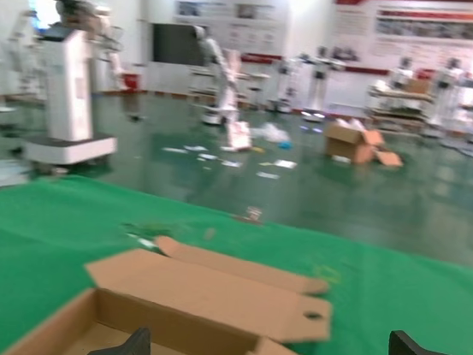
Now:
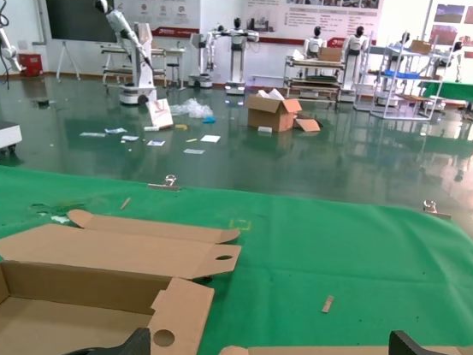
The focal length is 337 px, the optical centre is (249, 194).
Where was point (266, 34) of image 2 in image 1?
[350, 63]
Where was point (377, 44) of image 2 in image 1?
[472, 78]
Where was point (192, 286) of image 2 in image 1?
[283, 354]
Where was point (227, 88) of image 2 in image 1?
[304, 114]
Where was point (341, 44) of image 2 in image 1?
[430, 75]
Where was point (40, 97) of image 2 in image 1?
[134, 113]
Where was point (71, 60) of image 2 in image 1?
[164, 80]
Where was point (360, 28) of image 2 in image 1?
[454, 60]
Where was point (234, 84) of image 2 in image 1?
[312, 110]
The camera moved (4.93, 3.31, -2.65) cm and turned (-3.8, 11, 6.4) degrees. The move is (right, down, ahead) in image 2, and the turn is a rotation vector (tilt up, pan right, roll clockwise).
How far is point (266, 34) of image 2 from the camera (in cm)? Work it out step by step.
Match in image 1: (350, 63)
Lens distortion: small
With the camera's turn undone = (350, 63) rotated by (3.8, -11, -6.4) degrees = (268, 35)
Parallax in x = 268 - 266 = 2 px, too small to triangulate
Estimated depth: about 537.8 cm
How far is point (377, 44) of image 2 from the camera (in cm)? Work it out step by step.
Match in image 1: (472, 78)
Lens distortion: small
With the camera's turn undone = (472, 78) rotated by (3.8, -11, -6.4) degrees = (379, 46)
Parallax in x = 379 - 377 = 2 px, too small to triangulate
Estimated depth: about 514.5 cm
